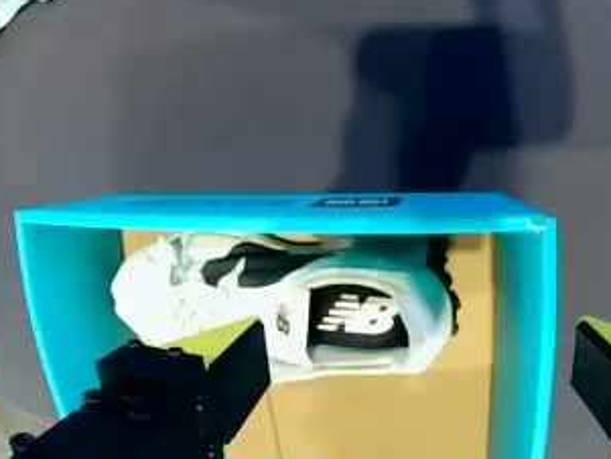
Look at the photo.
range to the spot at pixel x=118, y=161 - 41.2cm.
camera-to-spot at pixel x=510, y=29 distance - 29.8cm.
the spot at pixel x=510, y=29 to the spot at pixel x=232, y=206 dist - 26.3cm.
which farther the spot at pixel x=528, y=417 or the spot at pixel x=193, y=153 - The spot at pixel x=193, y=153.
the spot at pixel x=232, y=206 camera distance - 28.9cm.
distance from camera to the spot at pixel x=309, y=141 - 35.6cm.
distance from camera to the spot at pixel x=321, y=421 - 39.3cm.
